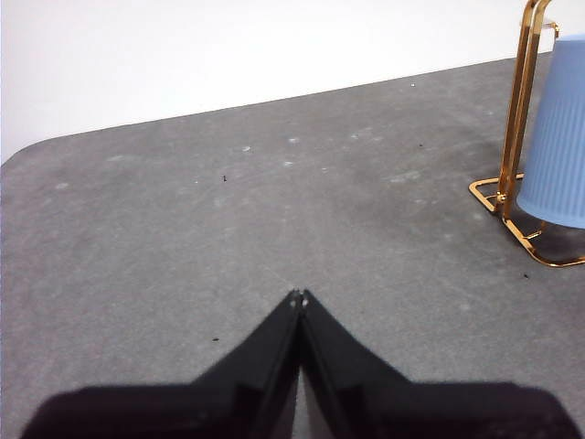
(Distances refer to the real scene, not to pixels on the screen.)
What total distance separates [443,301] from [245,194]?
0.811 feet

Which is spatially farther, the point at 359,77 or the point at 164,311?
the point at 359,77

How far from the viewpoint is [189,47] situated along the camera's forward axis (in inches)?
26.54

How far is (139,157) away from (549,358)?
536 millimetres

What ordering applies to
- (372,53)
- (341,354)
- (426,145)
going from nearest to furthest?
1. (341,354)
2. (426,145)
3. (372,53)

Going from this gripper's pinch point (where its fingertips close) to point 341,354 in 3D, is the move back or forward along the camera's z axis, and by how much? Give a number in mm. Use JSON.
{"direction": "back", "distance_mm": 44}

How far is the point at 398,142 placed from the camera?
0.516 meters

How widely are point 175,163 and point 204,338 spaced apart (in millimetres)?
326

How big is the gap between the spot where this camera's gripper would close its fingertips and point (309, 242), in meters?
0.233

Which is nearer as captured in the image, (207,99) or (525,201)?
(525,201)

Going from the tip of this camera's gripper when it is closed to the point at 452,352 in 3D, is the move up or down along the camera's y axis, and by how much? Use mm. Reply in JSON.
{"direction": "down", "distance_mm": 53}

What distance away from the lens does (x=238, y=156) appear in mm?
545

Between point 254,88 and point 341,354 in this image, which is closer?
point 341,354

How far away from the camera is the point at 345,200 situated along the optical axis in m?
0.417

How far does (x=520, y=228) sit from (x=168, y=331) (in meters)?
0.286

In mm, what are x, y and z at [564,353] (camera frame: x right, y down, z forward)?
(153, 77, 241)

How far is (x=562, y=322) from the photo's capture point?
0.851 feet

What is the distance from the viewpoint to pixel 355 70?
0.728m

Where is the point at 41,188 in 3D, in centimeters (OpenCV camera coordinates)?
(-33.5, -4.1, 54.3)

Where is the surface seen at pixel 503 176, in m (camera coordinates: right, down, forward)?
(0.168, -0.036, 0.344)

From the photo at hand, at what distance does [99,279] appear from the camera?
361 mm

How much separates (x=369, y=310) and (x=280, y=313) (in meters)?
0.189

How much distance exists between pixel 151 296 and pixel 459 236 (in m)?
0.256

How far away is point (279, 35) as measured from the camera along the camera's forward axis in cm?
68.2

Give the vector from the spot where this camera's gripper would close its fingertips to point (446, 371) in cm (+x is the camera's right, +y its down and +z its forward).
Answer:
(8.6, 6.1, 11.0)

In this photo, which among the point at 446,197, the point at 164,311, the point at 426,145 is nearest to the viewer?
the point at 164,311

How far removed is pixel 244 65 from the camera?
699 millimetres
